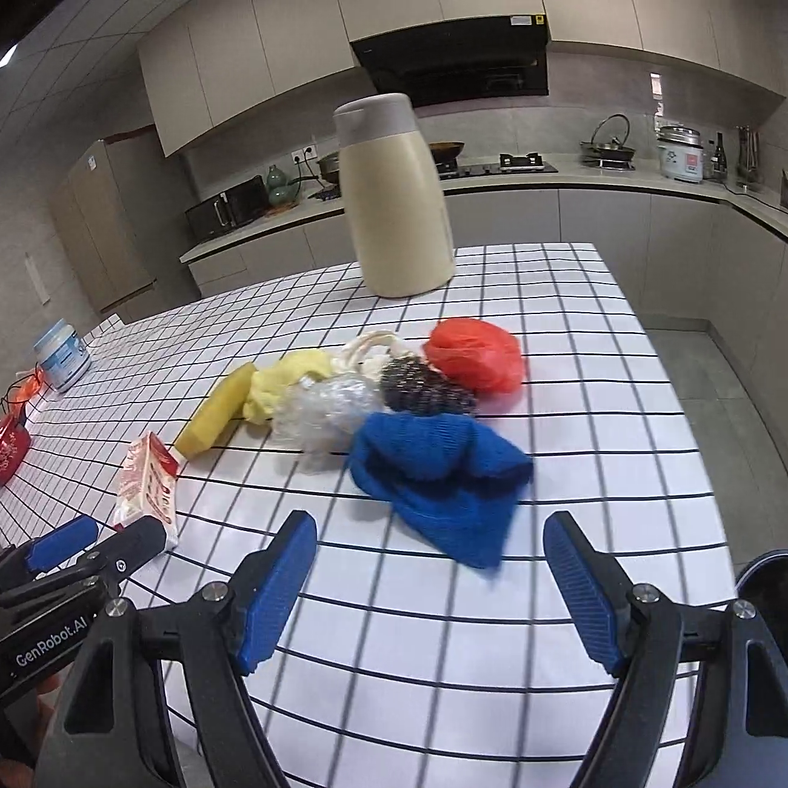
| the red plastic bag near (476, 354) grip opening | 7.5 cm |
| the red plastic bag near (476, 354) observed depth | 23.4 cm |
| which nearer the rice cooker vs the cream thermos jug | the cream thermos jug |
